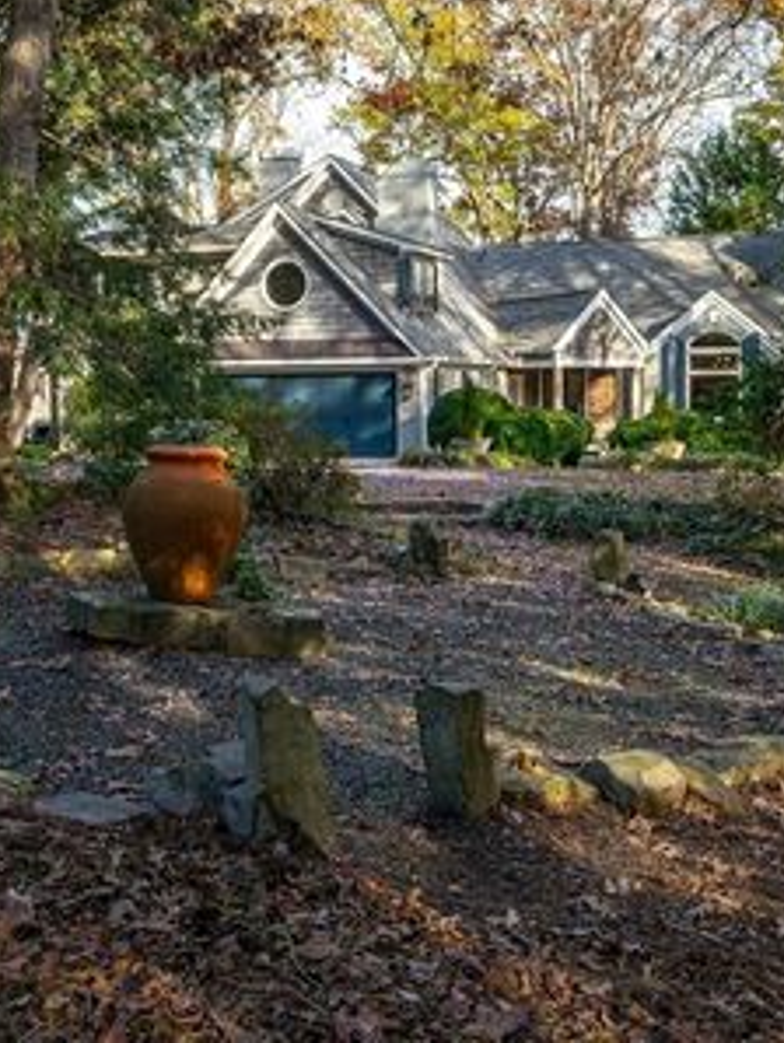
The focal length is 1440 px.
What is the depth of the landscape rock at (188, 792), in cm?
488.7
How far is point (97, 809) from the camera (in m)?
4.816
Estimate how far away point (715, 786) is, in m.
5.910
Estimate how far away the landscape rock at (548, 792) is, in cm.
555.9
